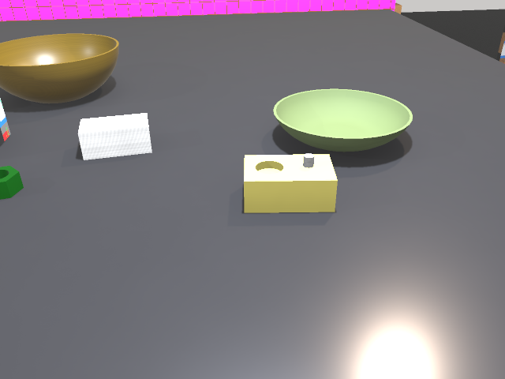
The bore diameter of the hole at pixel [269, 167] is 0.9 in.
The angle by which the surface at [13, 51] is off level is 73°.
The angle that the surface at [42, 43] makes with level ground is 79°.
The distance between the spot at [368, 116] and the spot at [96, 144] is 12.0 in.
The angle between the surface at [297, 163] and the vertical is 90°.
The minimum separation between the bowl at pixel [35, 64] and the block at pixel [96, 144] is 4.2 in.
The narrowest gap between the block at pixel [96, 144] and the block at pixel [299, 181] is 4.8 in.
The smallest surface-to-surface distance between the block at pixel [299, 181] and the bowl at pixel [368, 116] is 1.3 in.
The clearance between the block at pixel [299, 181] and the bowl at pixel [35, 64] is 11.3 in.
